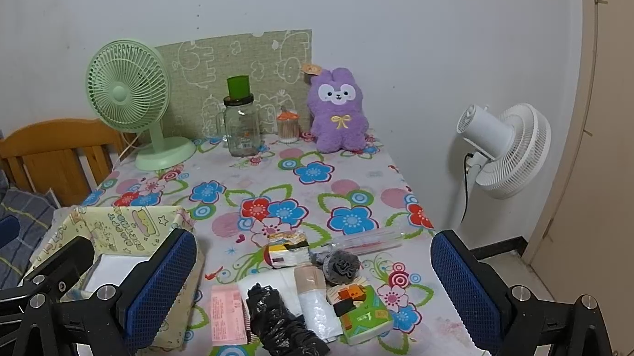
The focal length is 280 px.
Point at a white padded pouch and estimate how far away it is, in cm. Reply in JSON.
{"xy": [315, 309], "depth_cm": 26.7}
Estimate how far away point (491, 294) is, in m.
0.065
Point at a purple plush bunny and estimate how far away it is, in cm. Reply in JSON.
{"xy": [338, 111], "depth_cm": 66.1}
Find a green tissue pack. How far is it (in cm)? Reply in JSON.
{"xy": [368, 317], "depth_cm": 25.6}
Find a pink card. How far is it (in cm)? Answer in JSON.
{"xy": [225, 314], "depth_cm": 27.7}
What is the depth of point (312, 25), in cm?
69.1
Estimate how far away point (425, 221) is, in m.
0.427
